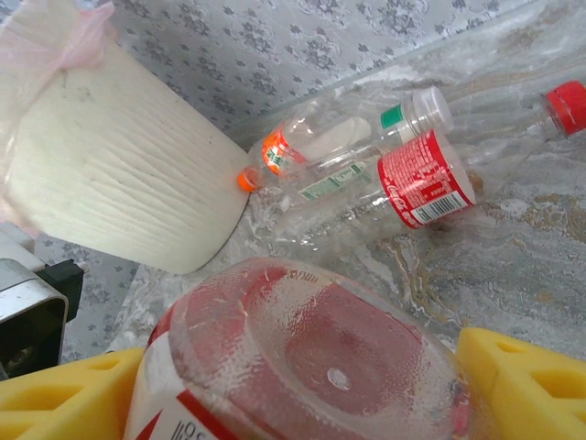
Prompt: Turning the picture 90 degrees clockwise into portrait, which half would hold the ribbed cream bin at column 123, row 173, the bottom or top?
Response: top

Prompt: Of the right or left border of the picture, which does the ribbed cream bin at column 123, row 173 sit away from?
Response: right

Prompt: Is the red cap at column 566, row 98 closer to the image's right edge than to its left edge?
Response: yes

